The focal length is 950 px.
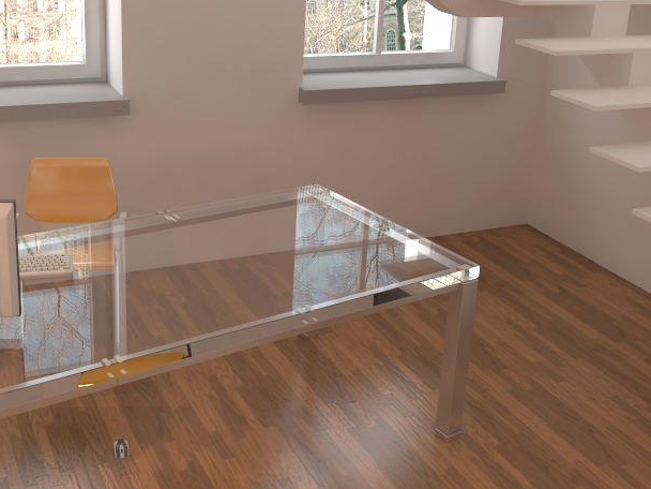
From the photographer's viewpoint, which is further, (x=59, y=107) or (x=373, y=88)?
(x=373, y=88)

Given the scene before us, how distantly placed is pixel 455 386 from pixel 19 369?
68.5 inches

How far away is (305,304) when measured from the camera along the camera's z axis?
3.25 metres

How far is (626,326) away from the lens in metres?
4.91

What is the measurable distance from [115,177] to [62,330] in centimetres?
205

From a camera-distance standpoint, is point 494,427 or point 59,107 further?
point 59,107

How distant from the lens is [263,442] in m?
3.80

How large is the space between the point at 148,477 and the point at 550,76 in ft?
11.9

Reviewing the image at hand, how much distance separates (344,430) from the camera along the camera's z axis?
3.91 m

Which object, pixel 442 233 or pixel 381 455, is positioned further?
pixel 442 233

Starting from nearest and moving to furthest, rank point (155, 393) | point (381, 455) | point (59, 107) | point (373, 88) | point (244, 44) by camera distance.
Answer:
point (381, 455), point (155, 393), point (59, 107), point (244, 44), point (373, 88)

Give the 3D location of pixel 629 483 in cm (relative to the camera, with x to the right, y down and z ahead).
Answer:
(116, 91, 366)

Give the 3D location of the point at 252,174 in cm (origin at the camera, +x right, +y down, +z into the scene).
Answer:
(-41, -39, 526)

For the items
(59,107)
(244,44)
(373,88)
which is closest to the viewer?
(59,107)

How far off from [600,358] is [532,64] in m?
2.08

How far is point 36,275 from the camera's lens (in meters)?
3.31

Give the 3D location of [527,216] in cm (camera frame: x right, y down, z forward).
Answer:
(134, -19, 624)

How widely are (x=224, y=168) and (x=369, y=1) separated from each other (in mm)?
2938

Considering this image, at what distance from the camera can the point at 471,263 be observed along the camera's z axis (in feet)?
12.0

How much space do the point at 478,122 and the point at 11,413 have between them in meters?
3.79

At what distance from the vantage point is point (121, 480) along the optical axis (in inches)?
139

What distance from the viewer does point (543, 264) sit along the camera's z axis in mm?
5632

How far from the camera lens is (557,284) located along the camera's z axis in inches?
211
